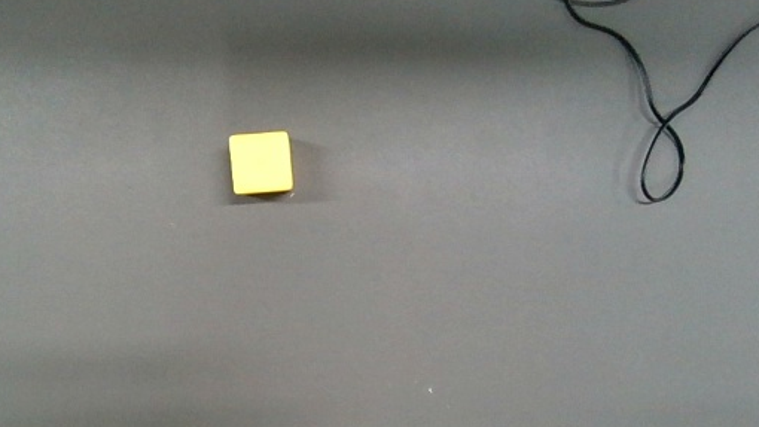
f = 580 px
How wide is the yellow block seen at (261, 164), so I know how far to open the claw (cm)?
5.1 cm
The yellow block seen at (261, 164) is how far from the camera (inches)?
19.3 in
